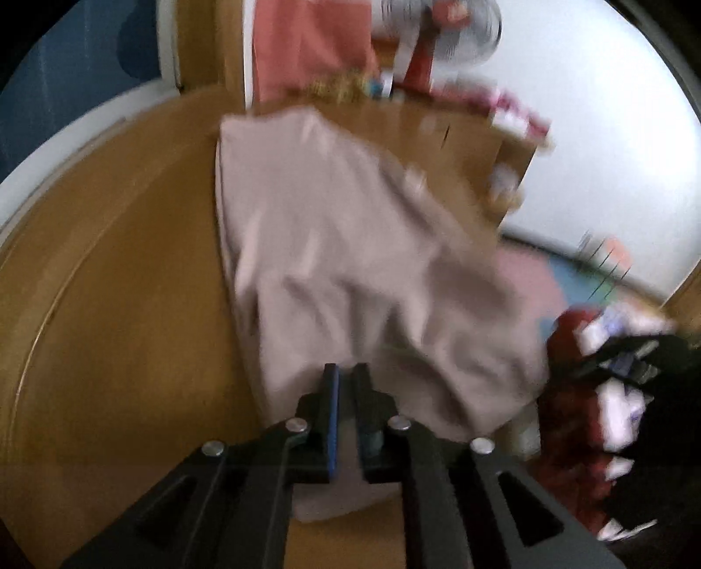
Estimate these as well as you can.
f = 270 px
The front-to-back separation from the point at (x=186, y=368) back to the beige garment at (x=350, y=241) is 6 cm.
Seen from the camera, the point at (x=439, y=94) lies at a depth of 67 cm.
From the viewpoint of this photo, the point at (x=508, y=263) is 137 cm away.
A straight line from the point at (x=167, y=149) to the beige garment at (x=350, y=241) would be 36 cm long.
